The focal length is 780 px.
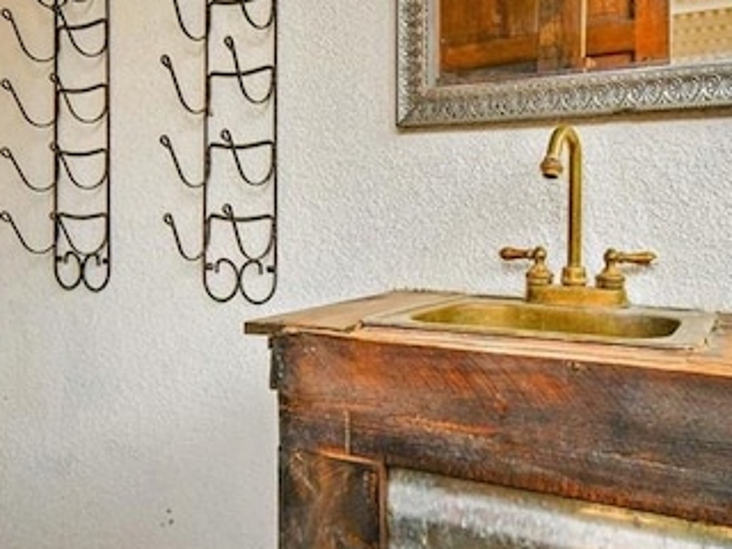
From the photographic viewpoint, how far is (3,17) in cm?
187

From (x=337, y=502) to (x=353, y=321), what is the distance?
0.74 feet

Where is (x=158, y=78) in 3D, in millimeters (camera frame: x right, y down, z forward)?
(-438, -415, 1636)

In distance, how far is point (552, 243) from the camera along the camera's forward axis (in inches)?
49.0

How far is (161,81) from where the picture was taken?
1632 millimetres

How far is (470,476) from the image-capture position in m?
0.91

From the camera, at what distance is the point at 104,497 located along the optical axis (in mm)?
1763

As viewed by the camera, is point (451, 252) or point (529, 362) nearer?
point (529, 362)

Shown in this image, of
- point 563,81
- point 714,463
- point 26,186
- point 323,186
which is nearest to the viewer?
point 714,463

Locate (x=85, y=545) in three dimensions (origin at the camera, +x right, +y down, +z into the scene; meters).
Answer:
(-0.62, 0.60, 1.81)

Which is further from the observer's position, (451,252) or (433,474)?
(451,252)

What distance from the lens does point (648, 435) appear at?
2.62 ft

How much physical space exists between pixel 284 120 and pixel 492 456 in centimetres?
83

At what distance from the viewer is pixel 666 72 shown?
112cm

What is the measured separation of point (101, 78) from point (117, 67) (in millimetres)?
53

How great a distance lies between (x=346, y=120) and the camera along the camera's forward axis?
55.6 inches

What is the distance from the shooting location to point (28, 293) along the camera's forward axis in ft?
6.13

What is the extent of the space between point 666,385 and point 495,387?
18 cm

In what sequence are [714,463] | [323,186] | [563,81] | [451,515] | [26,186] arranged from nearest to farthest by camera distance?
[714,463]
[451,515]
[563,81]
[323,186]
[26,186]

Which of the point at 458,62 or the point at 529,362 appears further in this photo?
the point at 458,62

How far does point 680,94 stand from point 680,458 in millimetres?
569

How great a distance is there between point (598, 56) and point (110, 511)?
4.50 feet

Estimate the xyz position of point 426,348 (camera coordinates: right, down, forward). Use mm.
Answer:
(70, 84, 912)
